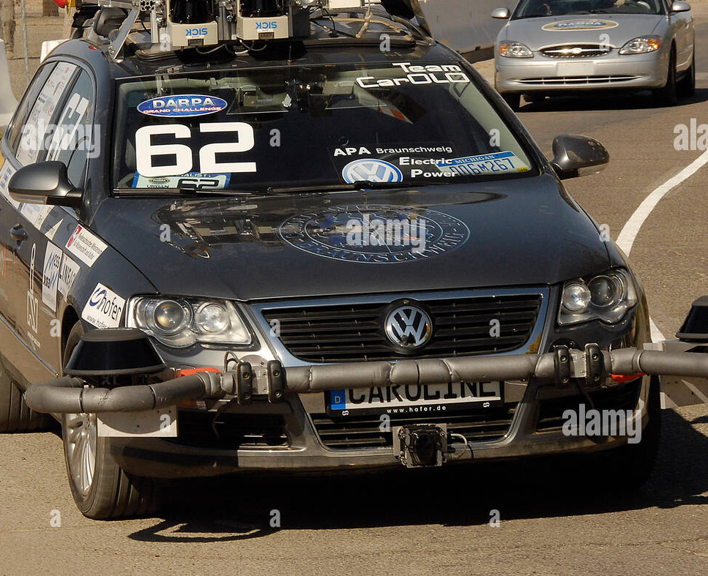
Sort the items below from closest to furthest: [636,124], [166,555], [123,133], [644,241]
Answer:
[166,555] → [123,133] → [644,241] → [636,124]

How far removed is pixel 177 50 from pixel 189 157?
0.66 m

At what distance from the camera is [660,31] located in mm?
19049

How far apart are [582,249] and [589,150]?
54.0 inches

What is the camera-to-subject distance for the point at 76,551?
5.32 metres

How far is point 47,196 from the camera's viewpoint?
595 cm

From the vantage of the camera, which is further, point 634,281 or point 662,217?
point 662,217

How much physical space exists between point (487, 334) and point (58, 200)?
1.79m

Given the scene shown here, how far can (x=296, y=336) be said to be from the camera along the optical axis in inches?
201

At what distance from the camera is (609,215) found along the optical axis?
39.9ft

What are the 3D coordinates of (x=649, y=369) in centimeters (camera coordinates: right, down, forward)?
(96, 26, 518)

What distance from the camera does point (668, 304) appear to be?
915 centimetres

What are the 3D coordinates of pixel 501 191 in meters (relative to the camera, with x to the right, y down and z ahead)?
(0.56, -0.37, 6.07)

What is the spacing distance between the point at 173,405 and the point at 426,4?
70.8 feet

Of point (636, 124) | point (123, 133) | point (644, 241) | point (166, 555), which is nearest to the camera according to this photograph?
point (166, 555)

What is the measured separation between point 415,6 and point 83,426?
2972mm

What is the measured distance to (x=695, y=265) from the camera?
10.3 metres

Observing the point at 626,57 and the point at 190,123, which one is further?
the point at 626,57

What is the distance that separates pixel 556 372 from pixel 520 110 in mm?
15346

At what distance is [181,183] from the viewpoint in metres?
6.11

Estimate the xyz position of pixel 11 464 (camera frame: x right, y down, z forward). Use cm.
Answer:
(-140, 72, 657)

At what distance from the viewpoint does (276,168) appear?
6.19 m

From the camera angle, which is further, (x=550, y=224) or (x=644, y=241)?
(x=644, y=241)
